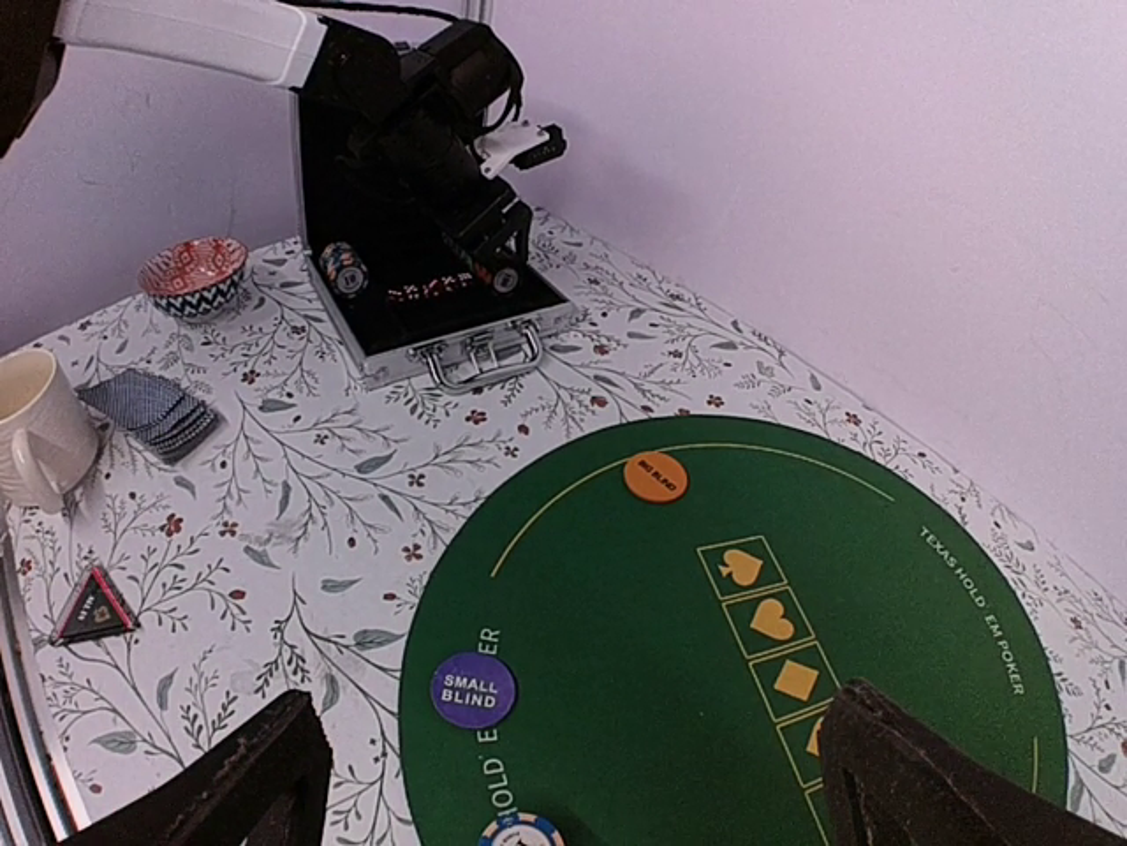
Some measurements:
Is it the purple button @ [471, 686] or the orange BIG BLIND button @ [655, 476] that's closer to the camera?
The purple button is closest.
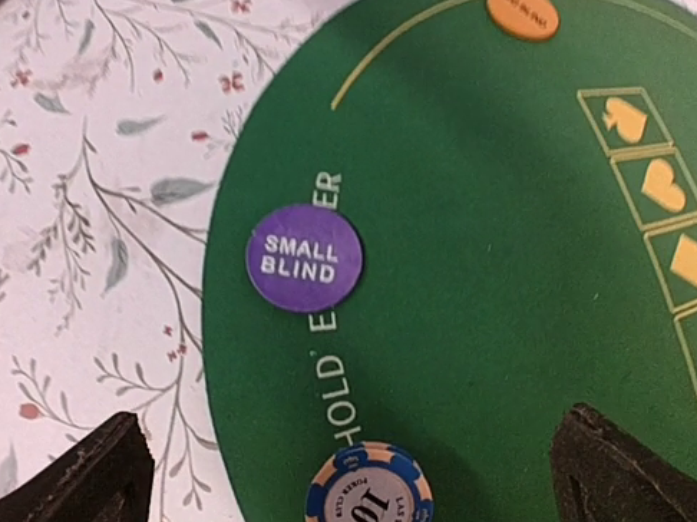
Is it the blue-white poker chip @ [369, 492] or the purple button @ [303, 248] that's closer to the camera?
The blue-white poker chip is closest.
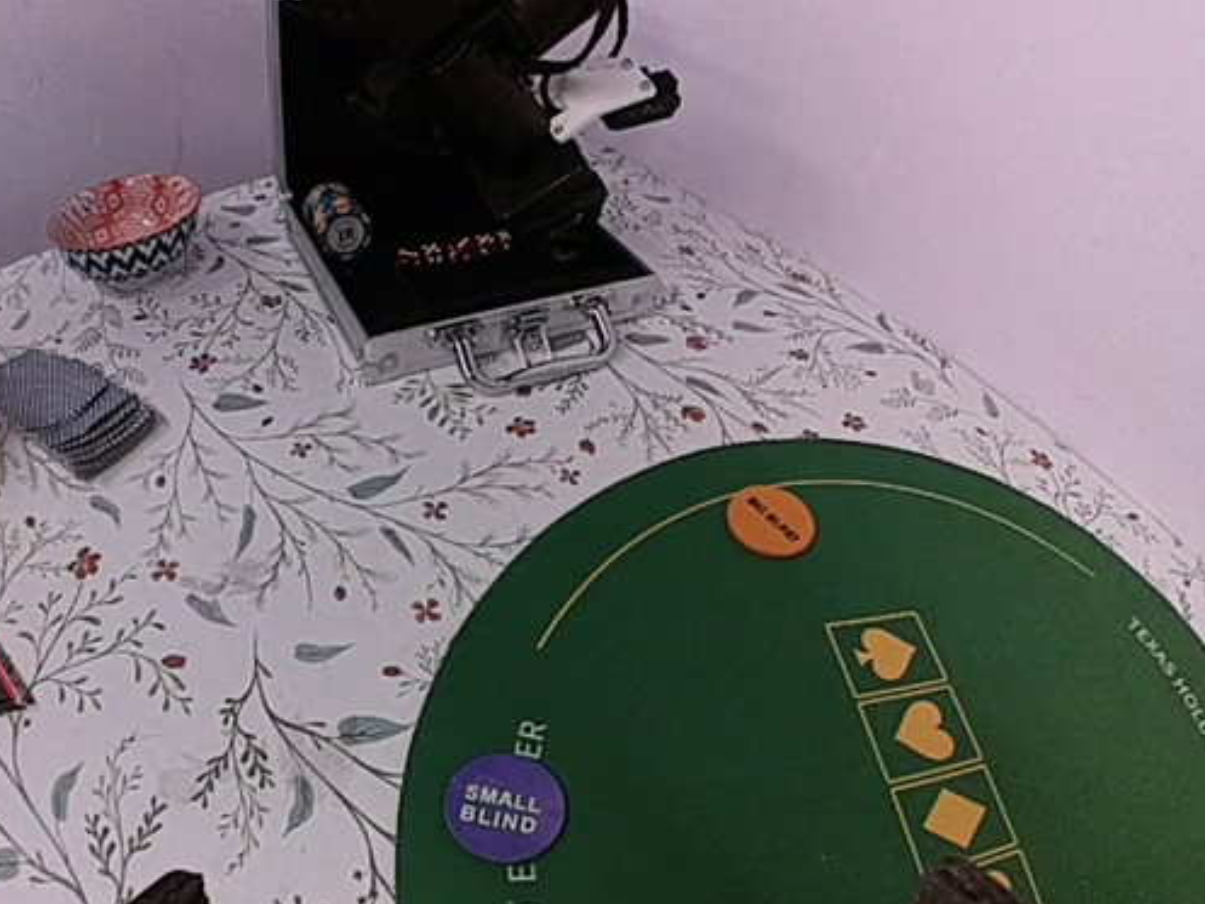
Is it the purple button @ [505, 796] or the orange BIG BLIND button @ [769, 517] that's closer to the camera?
The purple button is closest.
